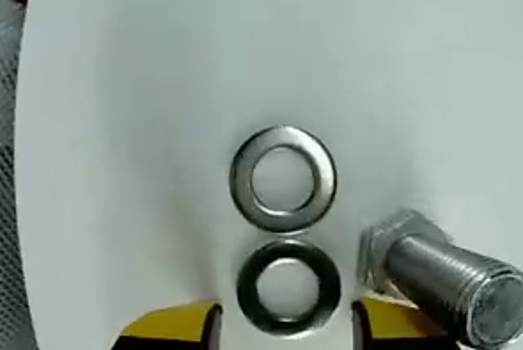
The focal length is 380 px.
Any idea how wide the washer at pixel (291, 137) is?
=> 37 millimetres
